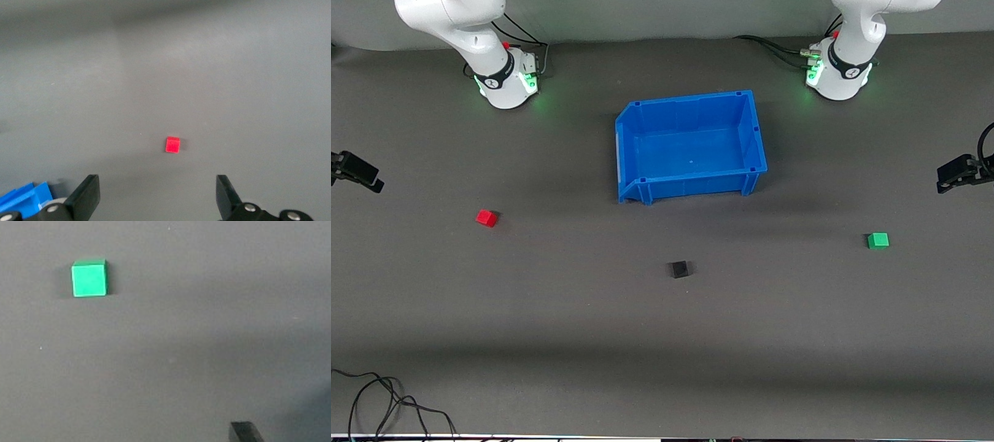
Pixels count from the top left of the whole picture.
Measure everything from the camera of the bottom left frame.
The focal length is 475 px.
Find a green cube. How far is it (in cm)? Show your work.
Location: (88, 280)
Edge pixels: (89, 262), (89, 297)
Apparent span = 297 - 262 = 35 px
Physical span ≈ 4.0 cm
Depth = focal length · physical span / apparent span = 475 · 4.0 / 35 = 54.3 cm
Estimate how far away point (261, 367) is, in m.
0.58
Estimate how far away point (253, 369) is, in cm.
57.9
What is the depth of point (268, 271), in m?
0.55
